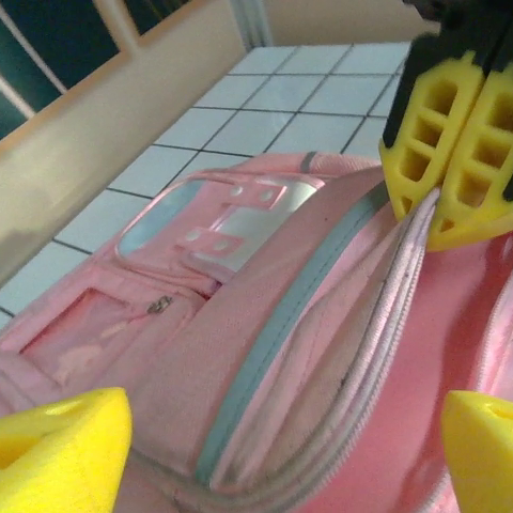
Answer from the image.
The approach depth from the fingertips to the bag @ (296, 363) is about 42mm.
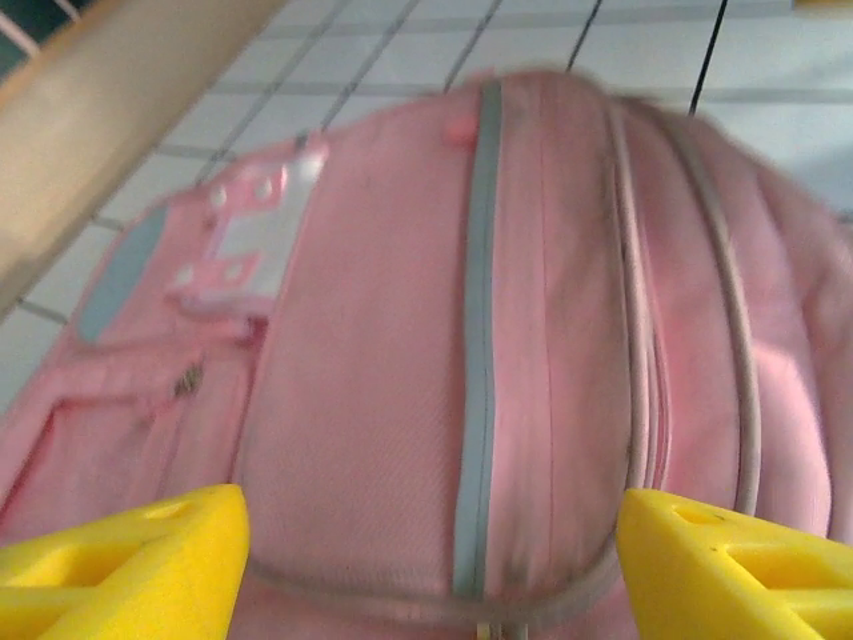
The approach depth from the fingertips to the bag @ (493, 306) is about 95mm.
